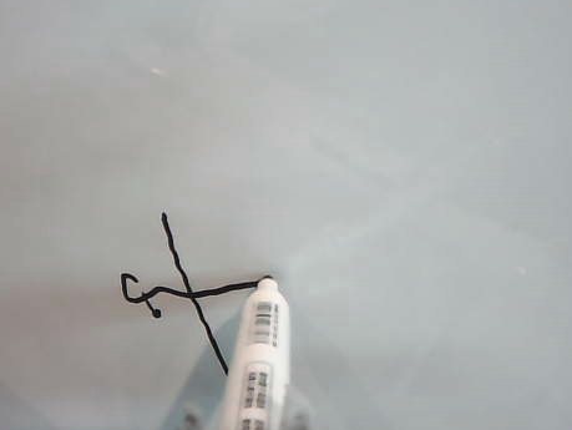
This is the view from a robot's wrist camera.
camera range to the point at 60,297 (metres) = 0.25
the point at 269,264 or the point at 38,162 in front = point at 269,264
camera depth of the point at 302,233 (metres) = 0.19
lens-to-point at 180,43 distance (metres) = 0.19
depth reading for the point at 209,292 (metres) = 0.21
